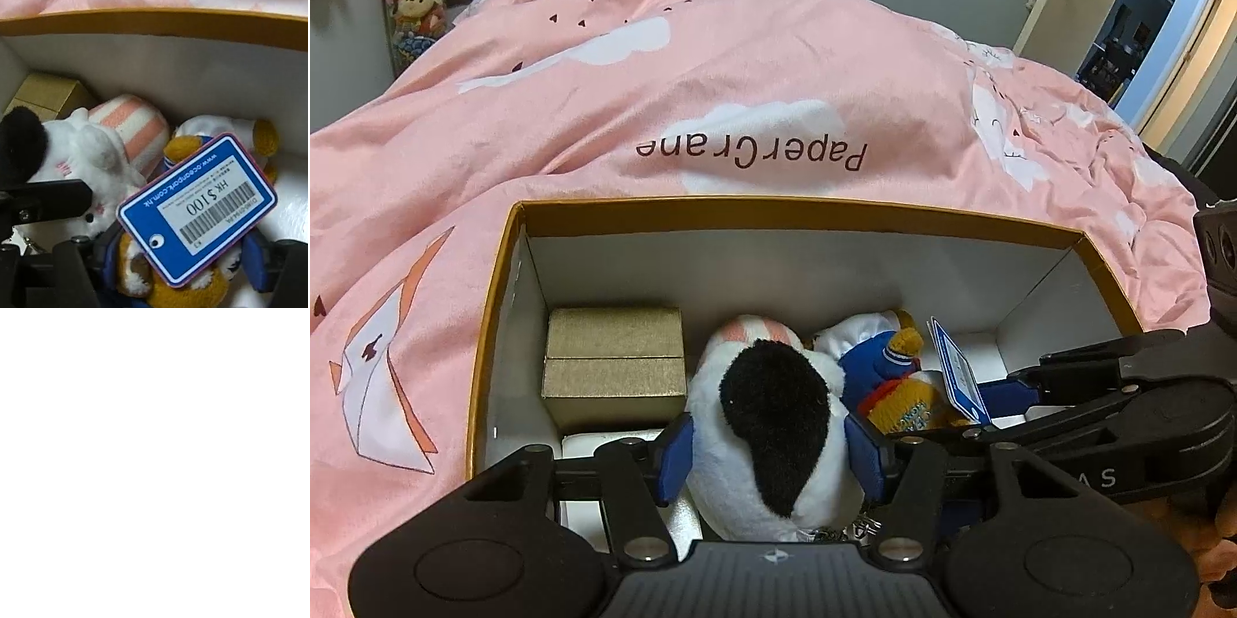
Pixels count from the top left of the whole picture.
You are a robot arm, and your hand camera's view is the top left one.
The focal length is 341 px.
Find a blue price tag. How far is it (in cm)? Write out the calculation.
Location: (198, 214)
Edge pixels: (143, 251), (258, 167)
Size in the image = √((258 - 143)² + (251 - 167)²) = 142 px
Physical size ≈ 5.3 cm
Distance from the camera = focal length · physical size / size in the image = 341 · 5.3 / 142 = 12.7 cm
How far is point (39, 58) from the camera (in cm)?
21.2
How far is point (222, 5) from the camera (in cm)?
26.6
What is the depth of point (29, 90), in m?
0.226
